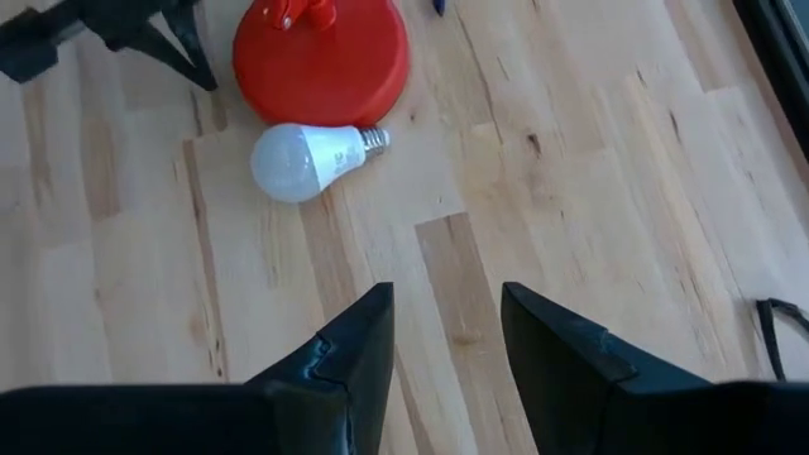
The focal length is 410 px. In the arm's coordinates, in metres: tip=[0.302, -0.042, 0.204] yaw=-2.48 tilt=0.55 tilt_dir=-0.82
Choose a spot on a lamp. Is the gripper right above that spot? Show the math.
Lamp: at (297, 161)
Going straight down, the gripper lands at: (440, 303)
Offset right in the image ≈ -0.100 m
Offset up in the image ≈ 0.098 m
Image right, in the arm's axes = (cos(yaw), sin(yaw)) = (cos(-2.48), sin(-2.48)) = (-0.789, -0.614)
Image up, in the arm's axes = (-sin(yaw), cos(yaw)) = (0.614, -0.789)
Move = offset right × image right + offset up × image up = -0.100 × (-0.789, -0.614) + 0.098 × (0.614, -0.789) = (0.139, -0.016) m
Target = tip + move = (0.302, -0.042) + (0.139, -0.016) = (0.441, -0.058) m
Distance to move = √(0.139² + (-0.016)²) = 0.140 m
Lined up (within 0.02 m)? 0.140 ≥ 0.02, so no
